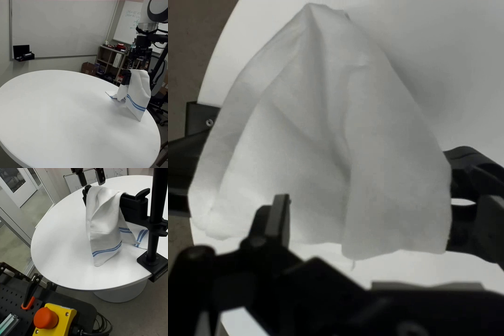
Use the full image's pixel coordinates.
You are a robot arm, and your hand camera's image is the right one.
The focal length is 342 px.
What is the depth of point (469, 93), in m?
0.389
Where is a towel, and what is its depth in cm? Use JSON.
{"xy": [317, 140], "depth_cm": 19.7}
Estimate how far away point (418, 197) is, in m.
0.175
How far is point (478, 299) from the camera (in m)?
0.094
